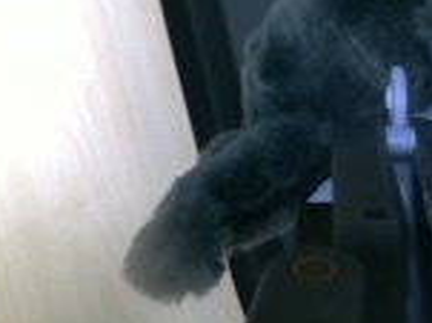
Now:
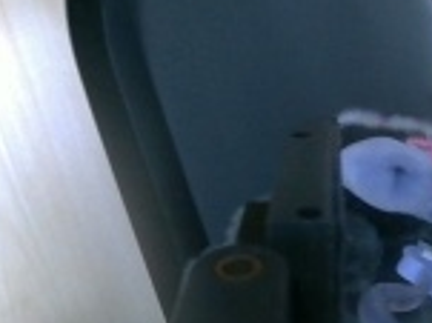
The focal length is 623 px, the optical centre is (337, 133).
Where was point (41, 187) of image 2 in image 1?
[103, 96]
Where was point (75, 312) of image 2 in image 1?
[126, 219]
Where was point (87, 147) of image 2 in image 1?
[150, 62]
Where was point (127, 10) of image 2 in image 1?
out of view
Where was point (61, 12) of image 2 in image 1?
out of view
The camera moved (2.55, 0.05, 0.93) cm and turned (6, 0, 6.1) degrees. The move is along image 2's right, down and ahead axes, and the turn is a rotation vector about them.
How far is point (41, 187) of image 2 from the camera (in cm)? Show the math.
Same point in image 1: (103, 96)
Lens distortion: small
Without the rotation = (103, 96) rotated by (-6, 0, -6.1) degrees = (104, 186)
Parallax in x = 104 - 41 = 63 px
Pixels from centre = 104 - 337 = -233 px
Depth = (focal length * move right - pixels from centre * move ahead) / parallax = (623 * 2.55 - (-233) * 0.93) / 63 = (1588.65 - (-216.69)) / 63 = 1805.34 / 63 = 28.7 cm
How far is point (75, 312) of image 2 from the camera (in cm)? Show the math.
Same point in image 1: (126, 219)
Lens distortion: small
Without the rotation = (126, 219) rotated by (-6, 0, -6.1) degrees = (135, 309)
Parallax in x = 135 - 75 = 60 px
Pixels from centre = 135 - 337 = -202 px
Depth = (focal length * move right - pixels from centre * move ahead) / parallax = (623 * 2.55 - (-202) * 0.93) / 60 = (1588.65 - (-187.86)) / 60 = 1776.51 / 60 = 29.6 cm
